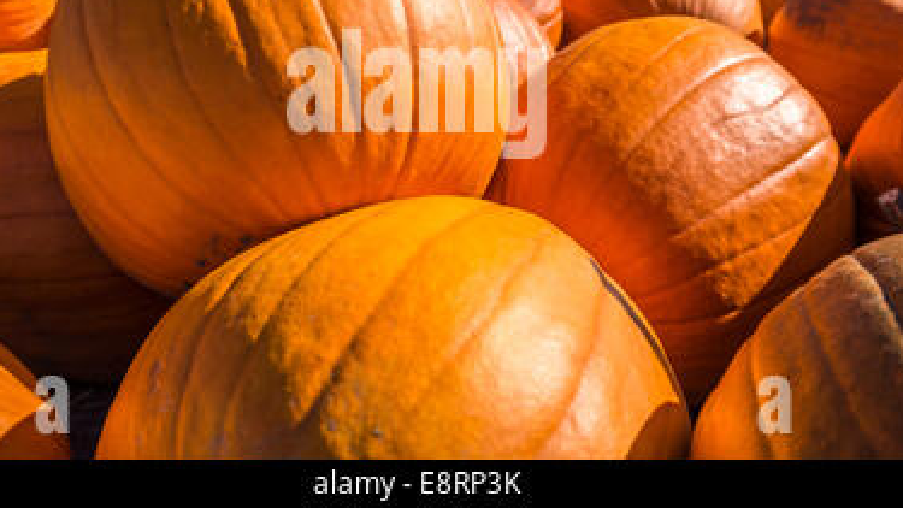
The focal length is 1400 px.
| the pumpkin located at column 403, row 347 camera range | 733 mm |
